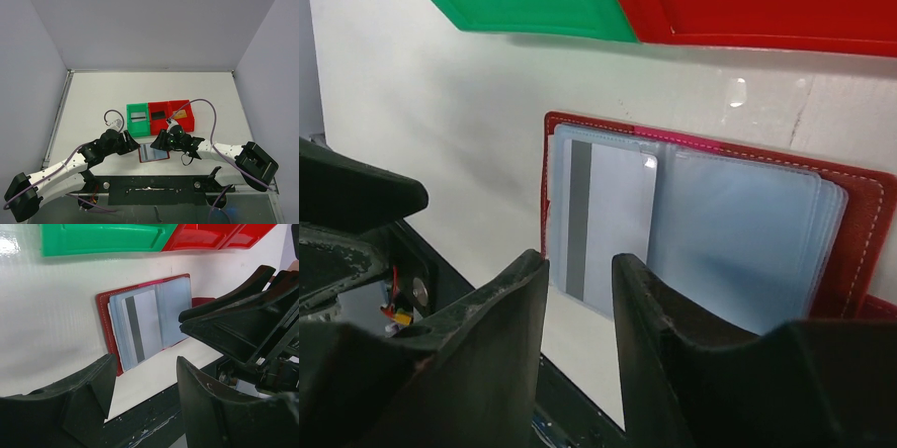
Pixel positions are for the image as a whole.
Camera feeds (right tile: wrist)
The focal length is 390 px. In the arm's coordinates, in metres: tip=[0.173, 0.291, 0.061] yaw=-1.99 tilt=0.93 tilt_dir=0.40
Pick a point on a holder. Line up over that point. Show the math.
Holder: at (870, 207)
Where the gripper would land: (646, 236)
Offset right in the picture ≈ 0.080 m
Offset up in the picture ≈ 0.028 m
Picture right, in the arm's axes = (cos(yaw), sin(yaw)) = (cos(-1.99), sin(-1.99)) = (-0.407, -0.913)
Picture up, in the arm's axes = (-sin(yaw), cos(yaw)) = (0.913, -0.407)
Move = offset right * picture right + offset up * picture up = 0.080 * (-0.407, -0.913) + 0.028 * (0.913, -0.407) = (-0.007, -0.084) m
New position = tip + move = (0.173, 0.291) + (-0.007, -0.084) = (0.166, 0.207) m
Length of the move = sqrt((-0.007)^2 + (-0.084)^2) = 0.084 m
Lined up to begin with (within 0.02 m)? 0.084 >= 0.02, so no
